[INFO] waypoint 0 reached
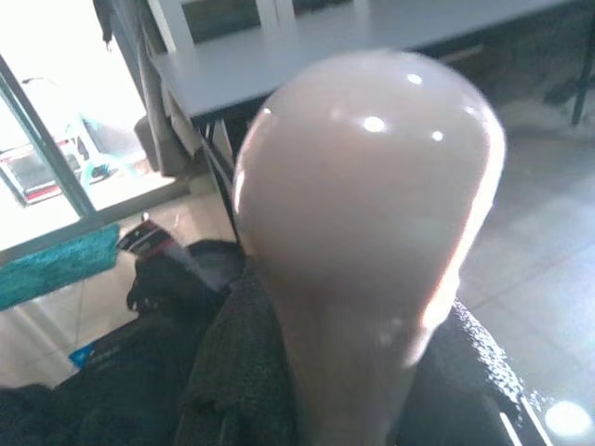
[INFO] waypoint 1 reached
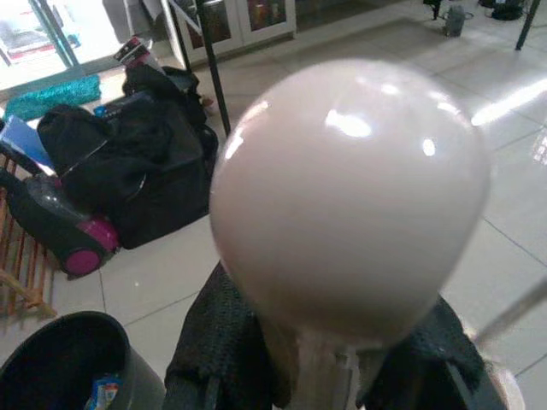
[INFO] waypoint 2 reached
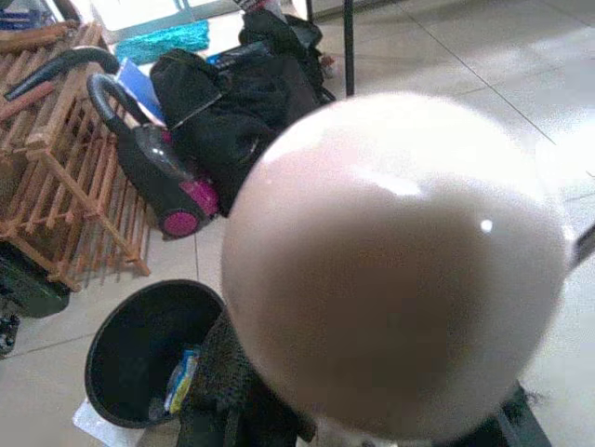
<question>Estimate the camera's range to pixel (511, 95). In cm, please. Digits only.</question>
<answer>125.6</answer>
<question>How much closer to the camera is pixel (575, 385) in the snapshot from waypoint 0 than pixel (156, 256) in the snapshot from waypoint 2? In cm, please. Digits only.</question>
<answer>30.5</answer>
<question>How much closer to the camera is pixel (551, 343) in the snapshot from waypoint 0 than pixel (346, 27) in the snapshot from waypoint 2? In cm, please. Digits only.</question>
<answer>20.9</answer>
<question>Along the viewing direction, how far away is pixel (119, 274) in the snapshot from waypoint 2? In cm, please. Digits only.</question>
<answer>104.0</answer>
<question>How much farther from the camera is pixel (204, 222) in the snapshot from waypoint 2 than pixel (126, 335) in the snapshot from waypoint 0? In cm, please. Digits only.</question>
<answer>30.7</answer>
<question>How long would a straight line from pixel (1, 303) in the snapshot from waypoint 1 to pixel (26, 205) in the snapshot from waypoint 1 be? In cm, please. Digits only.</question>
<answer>33.0</answer>
